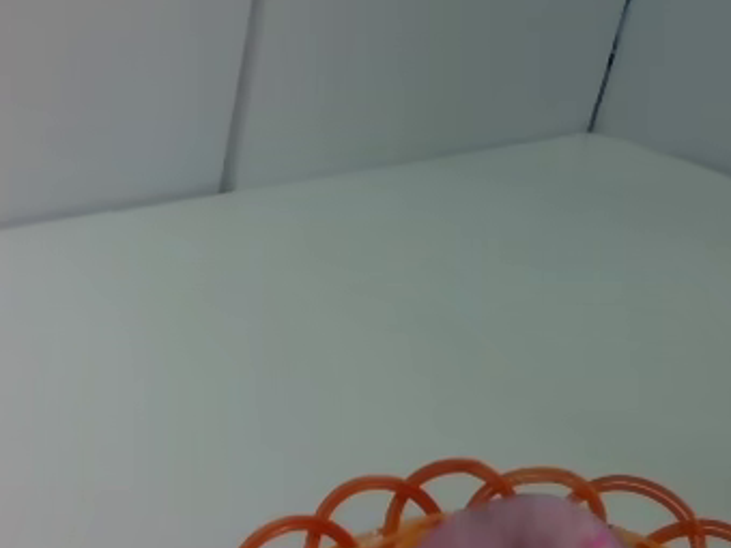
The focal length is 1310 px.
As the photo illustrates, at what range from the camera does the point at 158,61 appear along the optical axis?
587 millimetres

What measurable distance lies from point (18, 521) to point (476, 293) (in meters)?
0.284

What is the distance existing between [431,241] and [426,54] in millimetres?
136

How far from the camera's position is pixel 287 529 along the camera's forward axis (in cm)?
31.1

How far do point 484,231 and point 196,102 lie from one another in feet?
0.549

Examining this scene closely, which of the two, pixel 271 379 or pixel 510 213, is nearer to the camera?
pixel 271 379

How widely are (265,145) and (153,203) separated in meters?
0.073

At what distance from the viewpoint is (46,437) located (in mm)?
408

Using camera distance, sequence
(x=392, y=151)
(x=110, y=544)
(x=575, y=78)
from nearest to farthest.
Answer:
(x=110, y=544) < (x=392, y=151) < (x=575, y=78)

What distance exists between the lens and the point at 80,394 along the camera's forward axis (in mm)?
439

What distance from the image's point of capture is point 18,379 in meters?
0.441

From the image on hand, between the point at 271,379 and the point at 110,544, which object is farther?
the point at 271,379

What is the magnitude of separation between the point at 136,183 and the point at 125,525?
0.266 metres

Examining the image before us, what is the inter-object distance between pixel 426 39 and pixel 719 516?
370 mm

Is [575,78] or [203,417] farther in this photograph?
[575,78]

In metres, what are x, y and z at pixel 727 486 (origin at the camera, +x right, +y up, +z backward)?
(0.130, -0.076, -0.466)

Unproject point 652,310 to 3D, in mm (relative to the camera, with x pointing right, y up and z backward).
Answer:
(136, -17, -623)

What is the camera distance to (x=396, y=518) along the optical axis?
1.105 ft

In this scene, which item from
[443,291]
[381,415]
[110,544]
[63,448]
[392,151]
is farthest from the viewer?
[392,151]

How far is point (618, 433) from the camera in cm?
48.9

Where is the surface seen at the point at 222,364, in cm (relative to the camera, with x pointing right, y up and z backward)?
(-5.3, -3.3, -48.0)

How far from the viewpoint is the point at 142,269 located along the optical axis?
549mm

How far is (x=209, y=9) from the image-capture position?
0.598 metres
